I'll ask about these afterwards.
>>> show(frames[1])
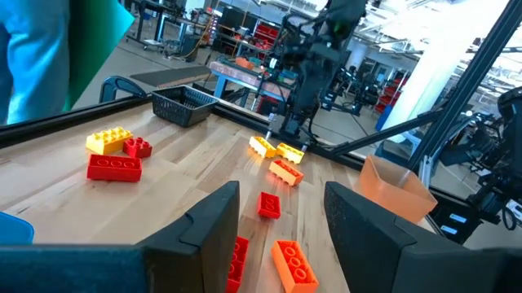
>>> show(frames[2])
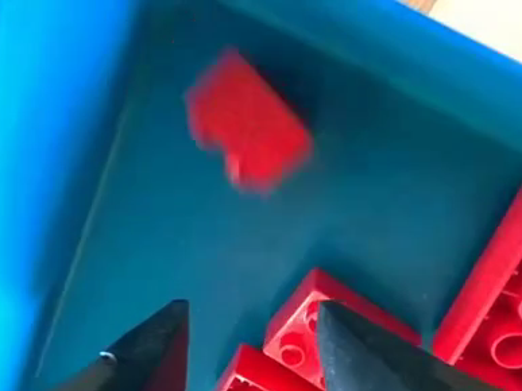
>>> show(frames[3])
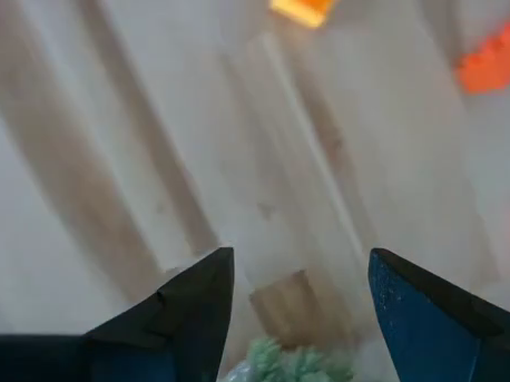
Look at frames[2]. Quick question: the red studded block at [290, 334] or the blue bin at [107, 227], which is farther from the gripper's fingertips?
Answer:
The blue bin.
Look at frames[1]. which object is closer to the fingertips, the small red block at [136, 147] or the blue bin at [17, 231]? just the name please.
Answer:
The blue bin.
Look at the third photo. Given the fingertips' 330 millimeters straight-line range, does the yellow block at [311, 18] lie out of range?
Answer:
No.
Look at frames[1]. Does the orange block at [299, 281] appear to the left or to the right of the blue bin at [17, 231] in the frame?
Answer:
Right.
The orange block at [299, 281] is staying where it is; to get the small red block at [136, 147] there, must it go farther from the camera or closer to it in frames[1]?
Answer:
Closer.
